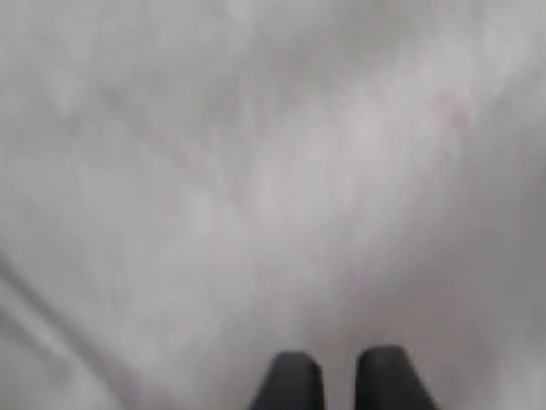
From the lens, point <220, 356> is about 6.2 inches away.
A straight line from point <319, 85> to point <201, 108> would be 0.8 inches long.
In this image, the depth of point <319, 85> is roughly 5.9 inches.
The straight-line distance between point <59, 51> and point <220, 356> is 2.2 inches.
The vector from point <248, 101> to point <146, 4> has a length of 0.9 inches.
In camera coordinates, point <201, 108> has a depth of 6.1 inches.
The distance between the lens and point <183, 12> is 6.0 inches.
